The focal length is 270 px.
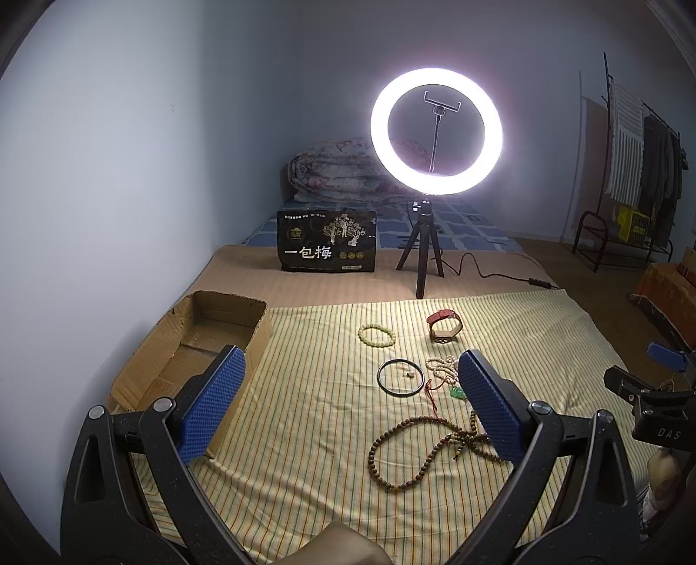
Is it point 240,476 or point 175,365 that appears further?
point 175,365

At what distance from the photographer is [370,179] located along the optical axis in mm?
1246

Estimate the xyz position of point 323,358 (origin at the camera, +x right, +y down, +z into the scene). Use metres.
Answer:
(-0.039, 0.131, 0.399)

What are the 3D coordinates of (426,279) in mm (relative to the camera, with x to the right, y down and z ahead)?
(187, 12, 623)

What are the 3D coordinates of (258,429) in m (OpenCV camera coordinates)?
(-0.115, 0.198, 0.286)

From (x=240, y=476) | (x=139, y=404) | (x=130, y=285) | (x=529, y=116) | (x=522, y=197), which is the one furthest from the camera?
(x=522, y=197)

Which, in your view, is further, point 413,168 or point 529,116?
point 529,116

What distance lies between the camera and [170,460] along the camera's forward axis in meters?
0.04

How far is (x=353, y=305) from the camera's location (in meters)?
0.52

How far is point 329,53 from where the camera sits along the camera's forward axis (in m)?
1.24

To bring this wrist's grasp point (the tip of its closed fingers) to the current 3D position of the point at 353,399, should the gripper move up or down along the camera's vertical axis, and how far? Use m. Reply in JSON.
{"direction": "down", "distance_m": 0.134}

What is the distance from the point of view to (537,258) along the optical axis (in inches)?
59.60

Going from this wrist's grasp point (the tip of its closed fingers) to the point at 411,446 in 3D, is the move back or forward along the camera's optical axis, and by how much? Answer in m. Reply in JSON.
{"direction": "forward", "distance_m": 0.135}

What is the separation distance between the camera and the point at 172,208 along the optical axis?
0.50m

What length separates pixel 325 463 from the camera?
25.2 cm

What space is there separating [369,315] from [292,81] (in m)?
1.43

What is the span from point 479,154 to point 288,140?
1138mm

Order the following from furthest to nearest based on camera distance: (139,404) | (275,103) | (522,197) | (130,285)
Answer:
1. (522,197)
2. (275,103)
3. (130,285)
4. (139,404)

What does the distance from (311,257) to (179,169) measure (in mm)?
393

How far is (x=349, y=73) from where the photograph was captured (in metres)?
1.31

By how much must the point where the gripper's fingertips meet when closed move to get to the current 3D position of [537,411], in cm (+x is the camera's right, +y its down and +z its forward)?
(5.9, 0.8, -7.1)

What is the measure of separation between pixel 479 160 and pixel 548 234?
1945mm

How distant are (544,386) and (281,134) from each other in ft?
4.52

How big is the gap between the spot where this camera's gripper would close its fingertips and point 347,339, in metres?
0.32

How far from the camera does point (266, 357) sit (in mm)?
397

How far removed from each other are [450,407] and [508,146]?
185.5 centimetres

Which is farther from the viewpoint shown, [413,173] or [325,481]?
[413,173]
